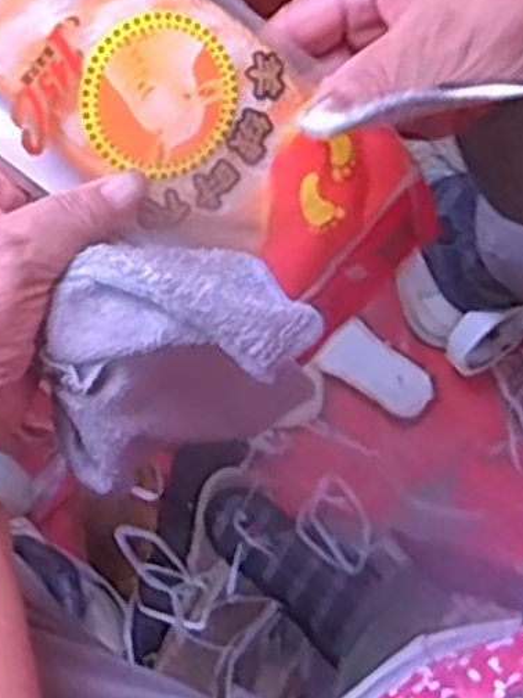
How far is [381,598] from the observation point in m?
0.837

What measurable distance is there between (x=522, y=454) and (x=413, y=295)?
15.5 centimetres

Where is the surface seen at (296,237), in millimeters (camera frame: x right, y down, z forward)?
(13, -43, 389)

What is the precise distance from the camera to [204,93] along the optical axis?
359mm

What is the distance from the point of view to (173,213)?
0.367m

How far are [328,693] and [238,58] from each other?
60.2 centimetres

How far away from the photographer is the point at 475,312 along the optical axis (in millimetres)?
806

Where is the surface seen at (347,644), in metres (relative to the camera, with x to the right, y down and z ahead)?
(0.065, 0.232, 0.836)

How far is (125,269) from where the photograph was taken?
330 mm

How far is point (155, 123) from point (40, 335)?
0.086m

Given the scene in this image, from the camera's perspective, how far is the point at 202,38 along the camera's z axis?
35.5 centimetres

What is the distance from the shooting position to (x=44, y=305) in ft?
1.093

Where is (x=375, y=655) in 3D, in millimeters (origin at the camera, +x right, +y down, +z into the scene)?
(87, 242, 843)

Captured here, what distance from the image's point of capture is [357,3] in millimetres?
374

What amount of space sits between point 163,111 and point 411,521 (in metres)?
0.521

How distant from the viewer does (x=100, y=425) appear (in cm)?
35.5

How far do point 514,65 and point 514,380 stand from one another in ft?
1.773
